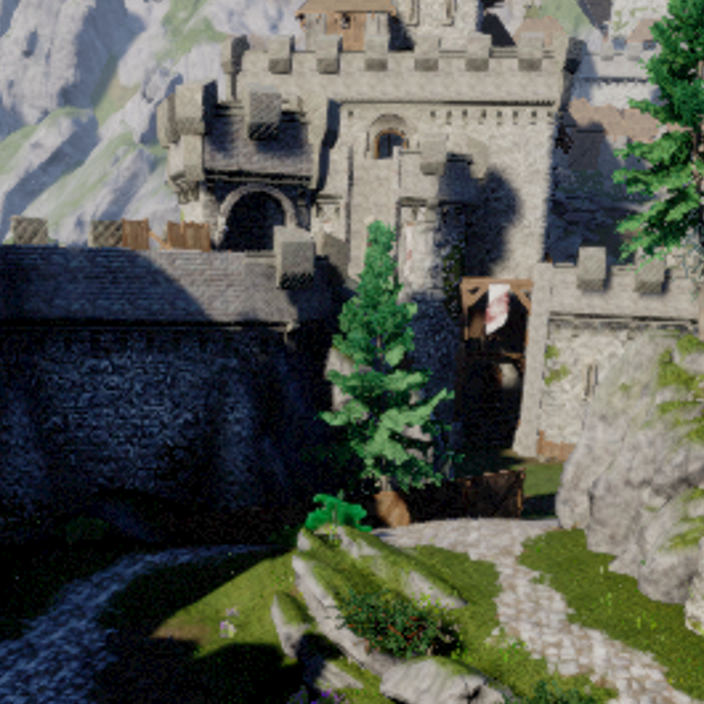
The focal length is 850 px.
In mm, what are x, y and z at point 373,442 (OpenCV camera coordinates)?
(744, 3316, 29687)

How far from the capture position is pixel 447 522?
29425mm

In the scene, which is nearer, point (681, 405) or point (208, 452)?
point (681, 405)

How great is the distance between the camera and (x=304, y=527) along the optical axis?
26007mm

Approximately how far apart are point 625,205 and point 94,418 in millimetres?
63322

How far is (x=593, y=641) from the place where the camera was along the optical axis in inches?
698

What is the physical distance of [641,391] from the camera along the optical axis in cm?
2668

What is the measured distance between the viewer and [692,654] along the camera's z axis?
17265 mm

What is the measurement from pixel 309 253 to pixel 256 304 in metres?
2.81

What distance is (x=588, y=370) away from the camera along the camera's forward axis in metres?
48.3

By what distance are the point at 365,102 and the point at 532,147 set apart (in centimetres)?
1055

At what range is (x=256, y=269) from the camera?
33.3 metres

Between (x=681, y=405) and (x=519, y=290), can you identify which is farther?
(x=519, y=290)

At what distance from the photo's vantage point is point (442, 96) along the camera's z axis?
5401cm

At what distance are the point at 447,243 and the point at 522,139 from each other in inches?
313

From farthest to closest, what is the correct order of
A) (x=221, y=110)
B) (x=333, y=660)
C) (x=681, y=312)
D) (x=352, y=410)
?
(x=681, y=312)
(x=221, y=110)
(x=352, y=410)
(x=333, y=660)

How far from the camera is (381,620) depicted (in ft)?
57.6

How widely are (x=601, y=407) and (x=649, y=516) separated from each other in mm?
6285

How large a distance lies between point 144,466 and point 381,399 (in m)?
9.88

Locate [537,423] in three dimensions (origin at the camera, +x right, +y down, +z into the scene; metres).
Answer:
(10.60, 4.36, 48.67)

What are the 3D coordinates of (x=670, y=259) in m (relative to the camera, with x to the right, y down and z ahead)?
(28.85, -7.84, 79.75)

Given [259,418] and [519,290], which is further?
[519,290]

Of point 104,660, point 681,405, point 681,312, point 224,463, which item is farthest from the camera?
point 681,312
